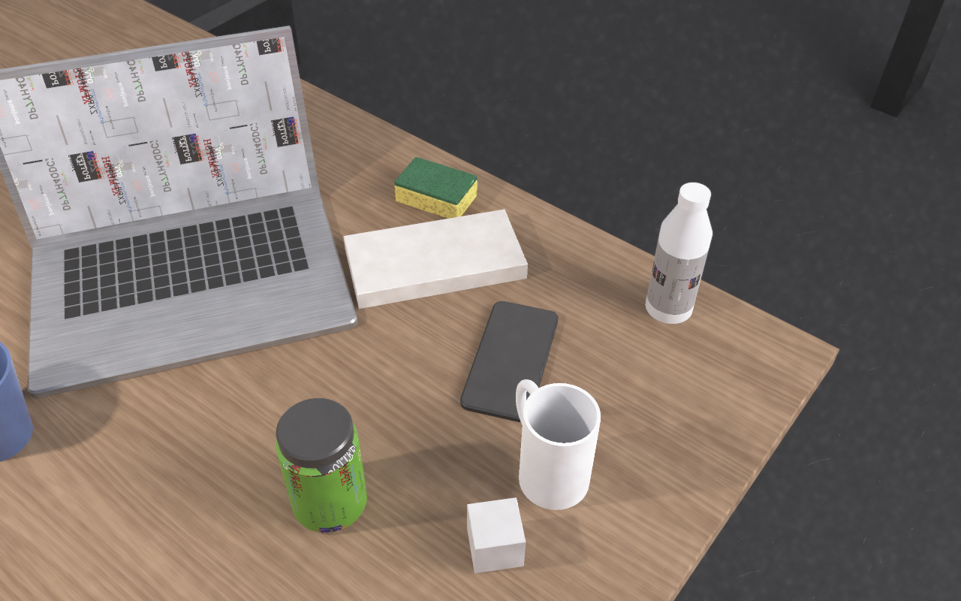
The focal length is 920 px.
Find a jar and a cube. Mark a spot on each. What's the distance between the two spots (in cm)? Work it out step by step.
Jar: at (321, 464), depth ≈ 74.5 cm
Cube: at (495, 535), depth ≈ 77.6 cm
Offset across the image ≈ 15.6 cm
Depth offset = 77.6 - 74.5 = 3.1 cm
Straight-line distance = √(offset across the image² + depth offset²) = √(15.6² + 3.1²) = 15.9 cm
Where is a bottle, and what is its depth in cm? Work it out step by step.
Position in the image: (680, 256)
Edges: (657, 247), (705, 259)
Size in the image = √((705 - 657)² + (259 - 247)²) = 49 px
Real size ≈ 5.0 cm
Depth = focal length × real size / size in the image = 920 × 5.0 / 49 = 93.9 cm
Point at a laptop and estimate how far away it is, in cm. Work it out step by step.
Position in the image: (167, 208)
Edges: (124, 50), (194, 363)
Size in the image = √((194 - 124)² + (363 - 50)²) = 321 px
Real size ≈ 34.2 cm
Depth = focal length × real size / size in the image = 920 × 34.2 / 321 = 98.0 cm
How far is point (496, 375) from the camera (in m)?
0.939
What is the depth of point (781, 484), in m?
1.944
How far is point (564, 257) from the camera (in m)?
1.071
